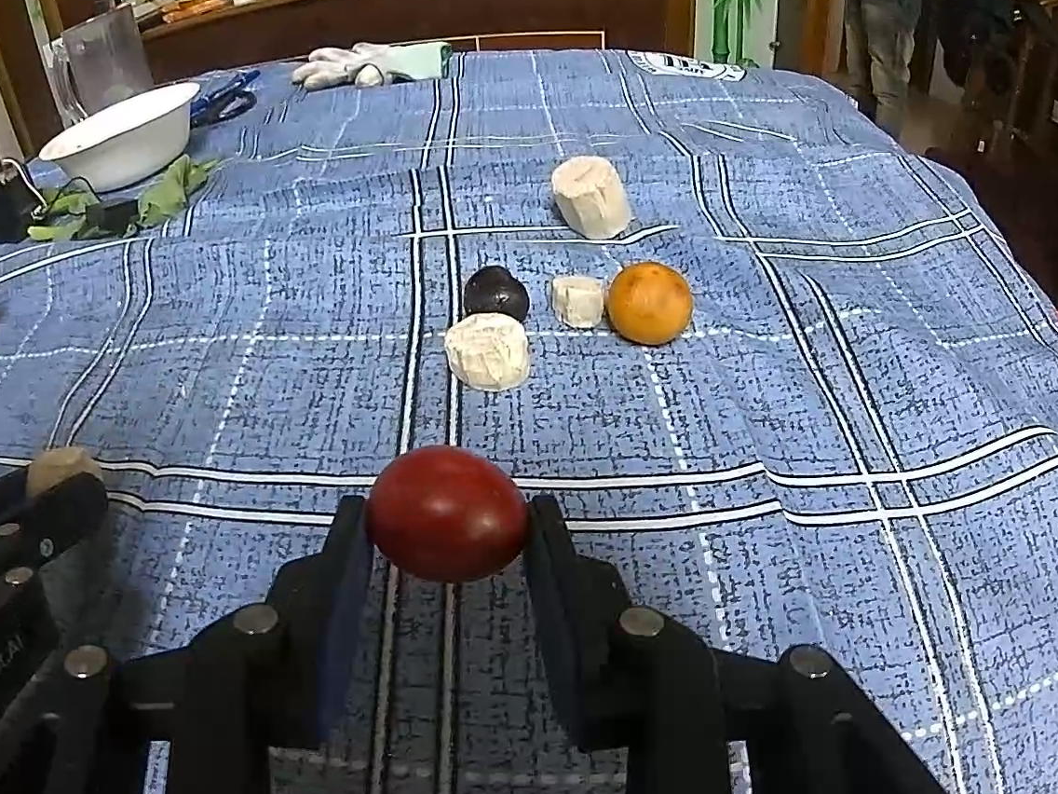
Looking from the camera, where would a wedge on the red fruit at column 448, row 518 stop it from drifting sideways into the orange at column 649, row 304, right or left?
Right.
Moving a pointer leftward across the image, is the red fruit at column 448, row 518 reached after the orange at column 649, row 304?
Yes.
